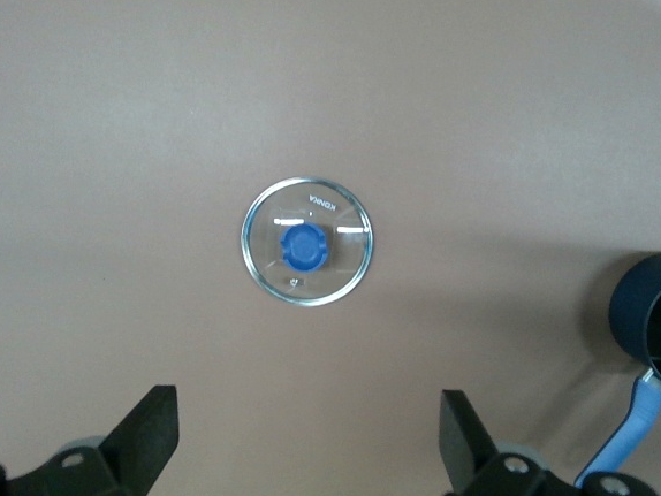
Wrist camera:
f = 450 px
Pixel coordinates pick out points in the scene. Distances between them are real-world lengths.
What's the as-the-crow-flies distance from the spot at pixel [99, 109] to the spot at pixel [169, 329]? 12.0 inches
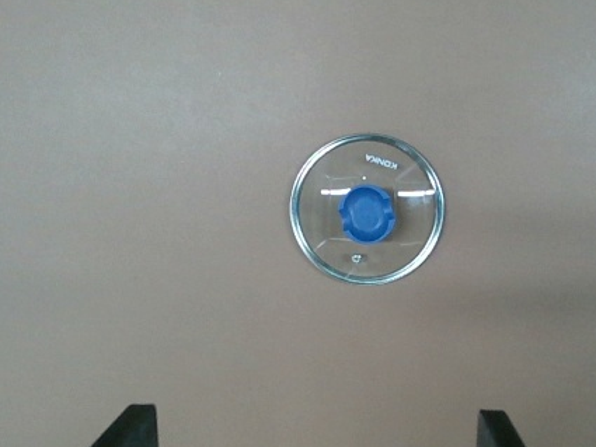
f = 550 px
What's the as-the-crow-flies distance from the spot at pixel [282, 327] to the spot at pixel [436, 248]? 8.0 inches
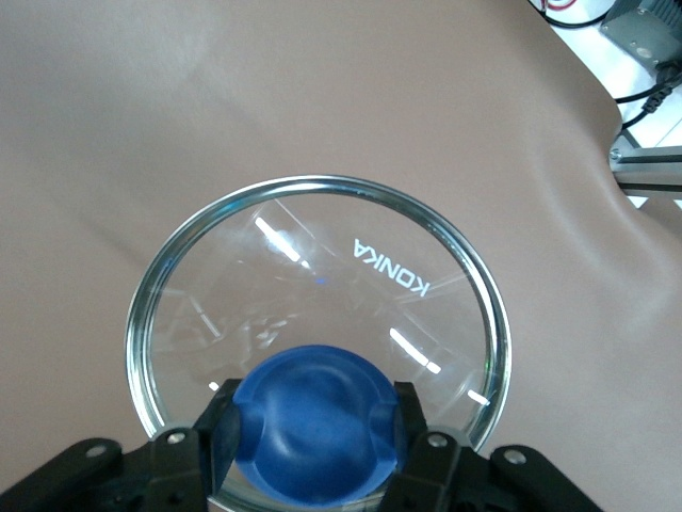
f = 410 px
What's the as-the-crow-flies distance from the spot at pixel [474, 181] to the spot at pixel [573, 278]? 6.9 inches
